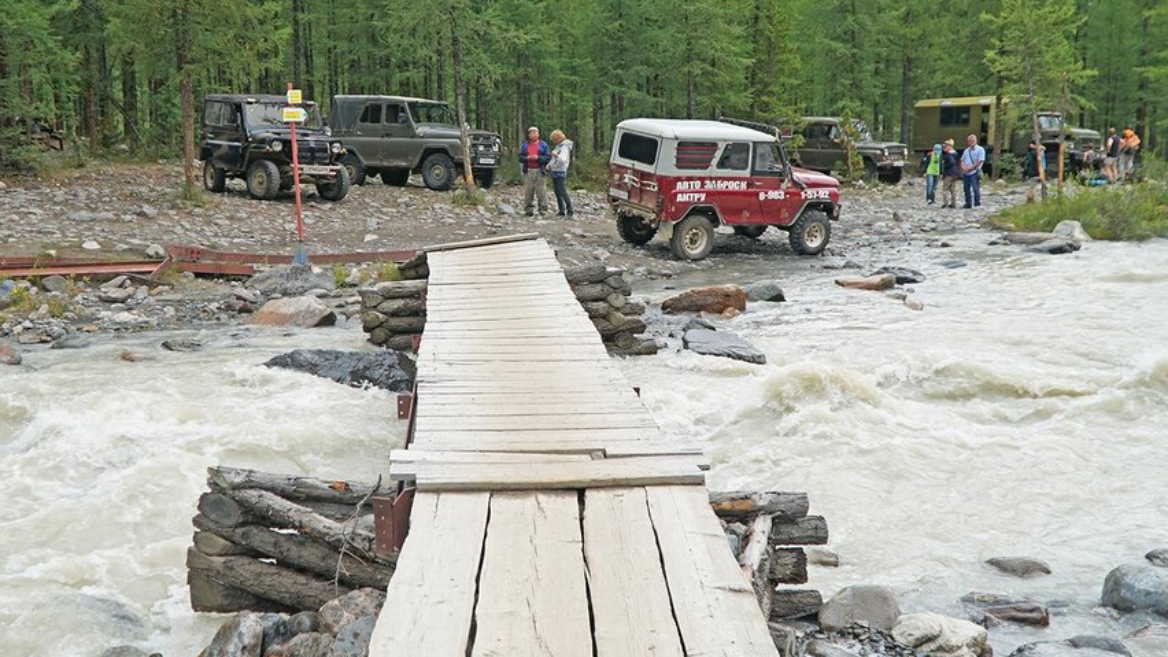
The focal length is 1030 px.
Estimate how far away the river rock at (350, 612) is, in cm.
567.2
